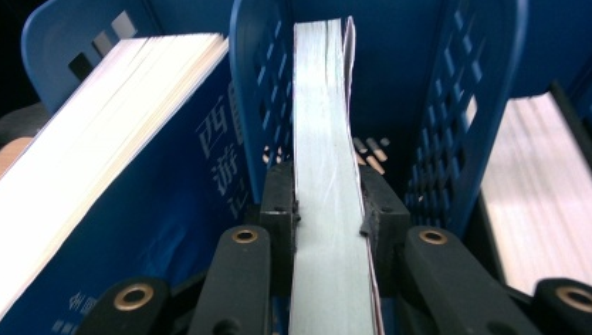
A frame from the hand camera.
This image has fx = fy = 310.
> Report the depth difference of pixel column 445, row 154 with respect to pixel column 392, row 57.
-0.029 meters
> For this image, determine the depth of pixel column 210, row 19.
0.178 meters
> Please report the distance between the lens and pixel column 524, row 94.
0.186 meters
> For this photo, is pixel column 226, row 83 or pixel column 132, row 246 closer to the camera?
pixel column 132, row 246
